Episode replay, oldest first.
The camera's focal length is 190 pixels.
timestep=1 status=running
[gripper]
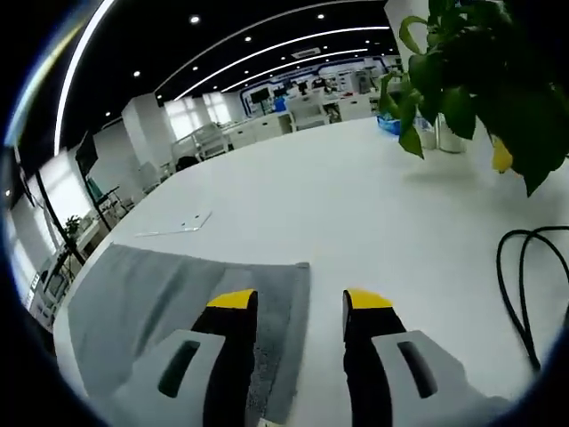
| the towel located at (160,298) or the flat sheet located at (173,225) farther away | The flat sheet |
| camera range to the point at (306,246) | 213 millimetres |
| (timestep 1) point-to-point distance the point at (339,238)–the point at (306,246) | 38 millimetres |
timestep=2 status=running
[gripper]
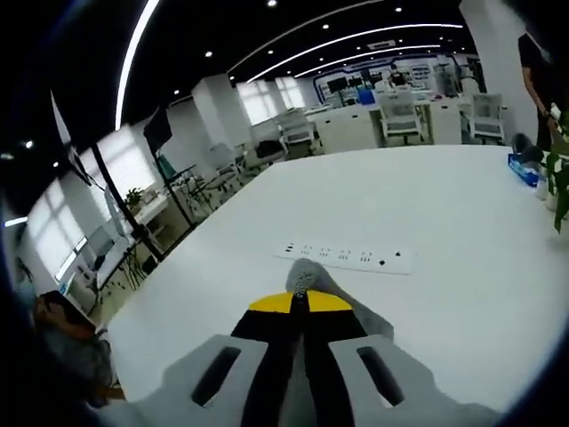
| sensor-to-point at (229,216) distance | 679 millimetres |
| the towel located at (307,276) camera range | 125 millimetres |
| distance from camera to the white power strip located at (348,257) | 332 millimetres |
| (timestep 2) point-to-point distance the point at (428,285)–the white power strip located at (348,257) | 159 millimetres |
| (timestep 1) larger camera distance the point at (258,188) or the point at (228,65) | The point at (228,65) |
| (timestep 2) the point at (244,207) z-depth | 704 millimetres |
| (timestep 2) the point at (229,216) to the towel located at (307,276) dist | 608 millimetres |
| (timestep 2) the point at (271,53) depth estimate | 3777 millimetres |
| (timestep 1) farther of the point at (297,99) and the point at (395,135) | The point at (297,99) |
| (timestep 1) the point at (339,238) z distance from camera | 208 millimetres |
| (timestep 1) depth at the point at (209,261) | 236 millimetres |
